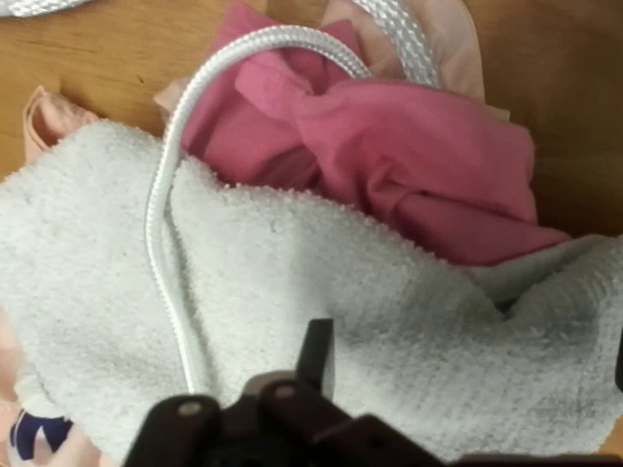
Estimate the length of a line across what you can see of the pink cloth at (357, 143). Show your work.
Actual size ≈ 11.6 cm
Edge pixels: (206, 90), (534, 206)
Apparent size = √((534 - 206)² + (206 - 90)²) = 348 px
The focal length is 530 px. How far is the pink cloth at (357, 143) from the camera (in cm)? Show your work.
Distance from the camera = focal length · actual size / apparent size = 530 · 11.6 / 348 = 17.7 cm
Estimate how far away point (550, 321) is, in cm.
16.2
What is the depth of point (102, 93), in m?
0.26
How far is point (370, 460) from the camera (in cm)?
8.6
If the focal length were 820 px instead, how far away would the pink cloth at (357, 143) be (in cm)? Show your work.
Distance from the camera = focal length · actual size / apparent size = 820 · 11.6 / 348 = 27.3 cm
